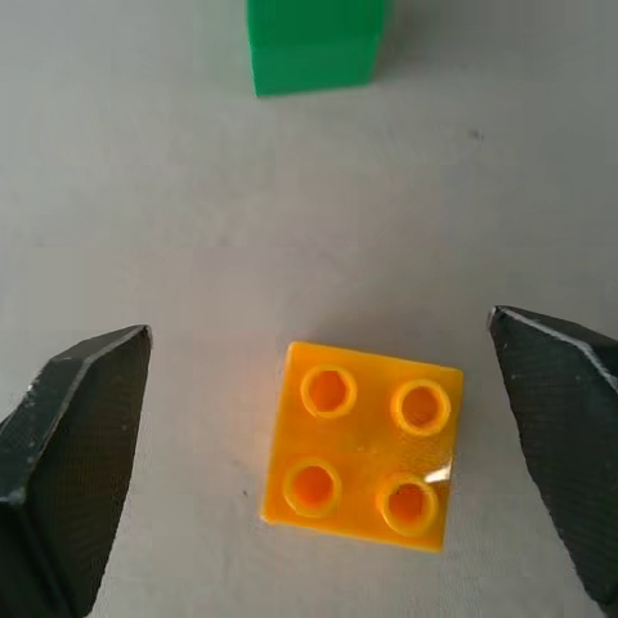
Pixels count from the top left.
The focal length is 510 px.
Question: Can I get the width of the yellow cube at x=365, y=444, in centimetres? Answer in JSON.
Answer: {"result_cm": 3.5}

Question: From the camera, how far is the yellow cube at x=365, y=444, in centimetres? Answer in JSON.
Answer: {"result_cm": 9.7}

